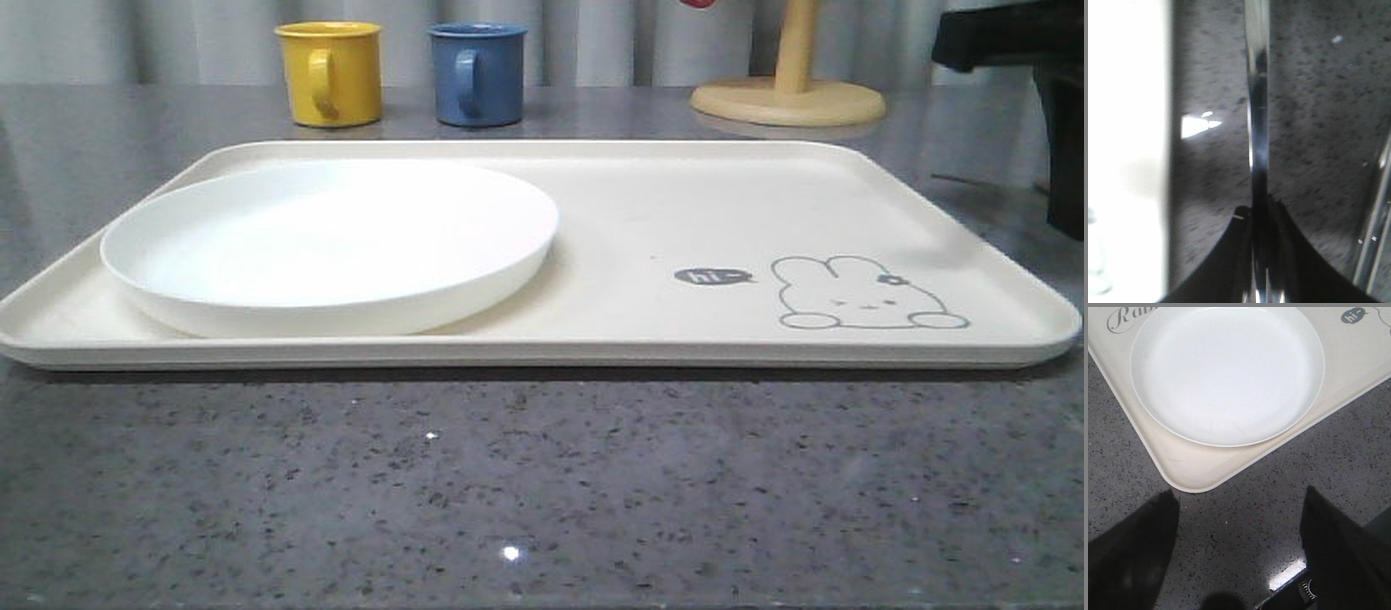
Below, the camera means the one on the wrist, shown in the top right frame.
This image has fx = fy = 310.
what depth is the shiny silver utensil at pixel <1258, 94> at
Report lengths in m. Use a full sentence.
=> From where the picture was taken, the shiny silver utensil at pixel <1258, 94> is about 0.115 meters away.
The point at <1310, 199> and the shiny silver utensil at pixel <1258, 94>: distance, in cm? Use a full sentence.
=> The Euclidean distance from the point at <1310, 199> to the shiny silver utensil at pixel <1258, 94> measures 5.7 centimeters.
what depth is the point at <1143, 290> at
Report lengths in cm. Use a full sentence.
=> The estimated depth of the point at <1143, 290> from the camera is 15.6 centimeters.
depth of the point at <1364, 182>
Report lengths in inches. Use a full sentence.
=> The camera sees the point at <1364, 182> at a depth of 5.4 inches.
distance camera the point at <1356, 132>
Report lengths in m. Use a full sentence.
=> From the lens, the point at <1356, 132> is about 0.131 meters away.
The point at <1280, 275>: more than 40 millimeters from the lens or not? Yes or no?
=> yes
